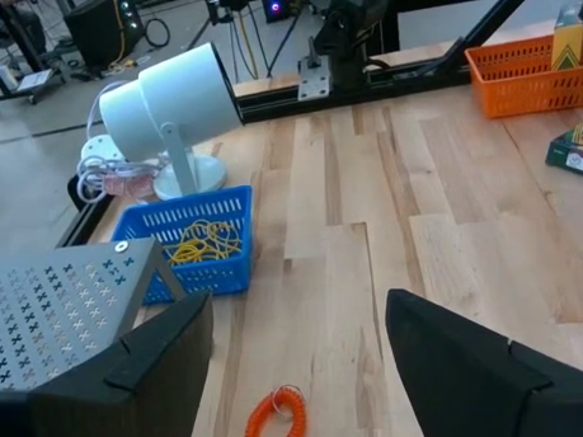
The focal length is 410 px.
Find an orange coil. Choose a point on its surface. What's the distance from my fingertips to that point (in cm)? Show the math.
Where the fingertips would meet: pixel (302, 304), depth ≈ 11.0 cm
Orange coil: pixel (287, 398), depth ≈ 31.2 cm
Forward = object depth − fingertip depth = 31.2 − 11.0 = 20.2 cm
Right of the fingertips ≈ 0.8 cm
Down from the fingertips ≈ 10.7 cm
Distance = √(forward² + right² + down²) = √(20.2² + 0.8² + 10.7²) = 22.9 cm
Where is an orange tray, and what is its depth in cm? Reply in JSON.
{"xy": [518, 87], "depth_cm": 49.2}
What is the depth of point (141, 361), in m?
0.07
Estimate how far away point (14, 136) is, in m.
3.48
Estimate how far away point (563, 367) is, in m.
0.07
